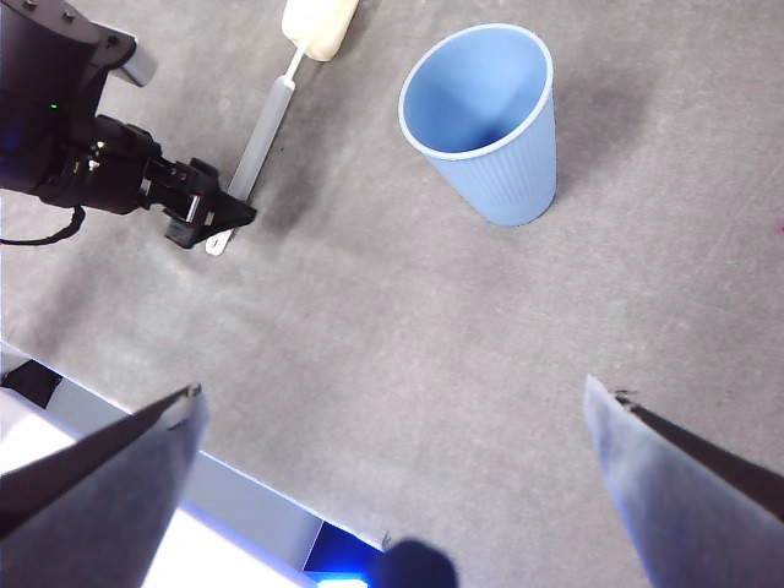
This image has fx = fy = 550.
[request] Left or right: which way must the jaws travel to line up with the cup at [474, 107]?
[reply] It's right for the cup at [474, 107].
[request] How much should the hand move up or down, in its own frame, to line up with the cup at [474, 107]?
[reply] Move the gripper 55 millimeters up.
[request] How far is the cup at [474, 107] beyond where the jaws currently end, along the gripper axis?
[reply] Looks like 258 millimeters.
